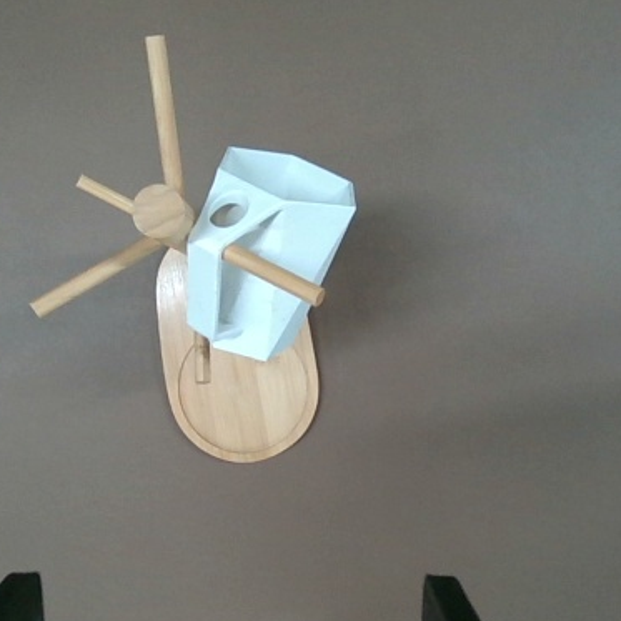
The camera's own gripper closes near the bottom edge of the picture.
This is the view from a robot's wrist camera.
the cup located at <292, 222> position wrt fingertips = right: 2 centimetres, up: 12 centimetres and forward: 16 centimetres
